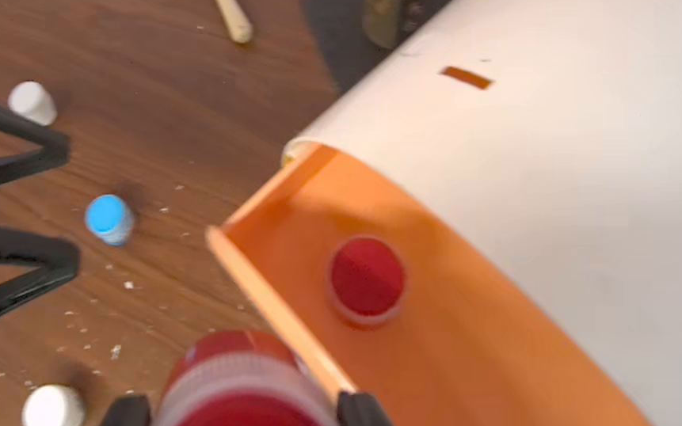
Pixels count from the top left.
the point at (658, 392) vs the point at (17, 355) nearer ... point at (658, 392)
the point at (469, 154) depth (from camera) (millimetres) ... 216
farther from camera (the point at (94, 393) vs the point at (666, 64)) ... point at (94, 393)
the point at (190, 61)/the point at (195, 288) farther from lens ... point at (190, 61)
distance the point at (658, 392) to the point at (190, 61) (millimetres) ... 462
